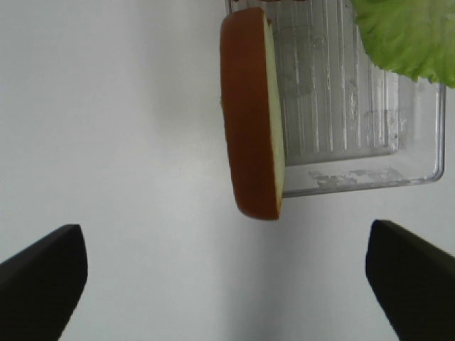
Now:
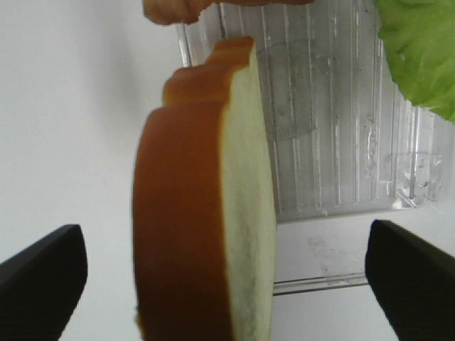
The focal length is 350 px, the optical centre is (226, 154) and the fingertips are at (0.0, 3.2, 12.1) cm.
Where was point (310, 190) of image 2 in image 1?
[310, 139]
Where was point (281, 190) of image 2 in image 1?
[288, 138]
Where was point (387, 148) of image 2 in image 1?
[366, 107]
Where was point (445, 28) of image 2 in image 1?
[397, 13]
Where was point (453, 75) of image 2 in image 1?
[404, 43]
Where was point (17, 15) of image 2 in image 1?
out of view
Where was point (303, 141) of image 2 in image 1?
[304, 99]
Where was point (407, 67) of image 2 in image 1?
[374, 42]
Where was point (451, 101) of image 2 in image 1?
[404, 61]
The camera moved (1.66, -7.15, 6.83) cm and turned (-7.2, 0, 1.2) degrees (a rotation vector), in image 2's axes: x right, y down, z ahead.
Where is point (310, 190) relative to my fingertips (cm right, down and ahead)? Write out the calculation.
Same point in image 1: (310, 139)
Lens distortion: small
Corrected for the turn = (310, 139) rotated by (7.2, 0, -1.2) degrees = (310, 93)
Shift in y = 93 - 190 = -97 px
Pixels from centre = 93 - 154 = -61 px
Depth = (focal length · move down - pixels from centre · move ahead) / shift = (350 · (-7.15) - (-61) · 6.83) / (-97) = (-2502.5 - (-416.63)) / (-97) = -2085.87 / (-97) = 21.5 cm
Right of the camera = (x - centre x) · depth / focal length = (310 - 226) · 21.5 / 350 = 5.2 cm
Down from the camera = (y - centre y) · depth / focal length = (190 - 154) · 21.5 / 350 = 2.2 cm
Offset = (right, down, depth) - fingertips = (5.2, 2.2, 21.5) - (0.0, 3.2, 12.1) = (5.2, -1.0, 9.4) cm
Between the fingers? no
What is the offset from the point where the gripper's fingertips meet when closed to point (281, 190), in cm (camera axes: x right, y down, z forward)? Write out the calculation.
Same point in image 1: (288, 138)
Lens distortion: small
Corrected for the turn = (288, 138) rotated by (7.2, 0, -1.2) degrees = (288, 92)
Shift in y = 92 - 190 = -98 px
Pixels from centre = 92 - 154 = -62 px
Depth = (focal length · move down - pixels from centre · move ahead) / shift = (350 · (-7.15) - (-62) · 6.83) / (-98) = (-2502.5 - (-423.46)) / (-98) = -2079.04 / (-98) = 21.2 cm
Right of the camera = (x - centre x) · depth / focal length = (281 - 226) · 21.2 / 350 = 3.3 cm
Down from the camera = (y - centre y) · depth / focal length = (190 - 154) · 21.2 / 350 = 2.2 cm
Offset = (right, down, depth) - fingertips = (3.3, 2.2, 21.2) - (0.0, 3.2, 12.1) = (3.3, -1.0, 9.1) cm
Between the fingers? no
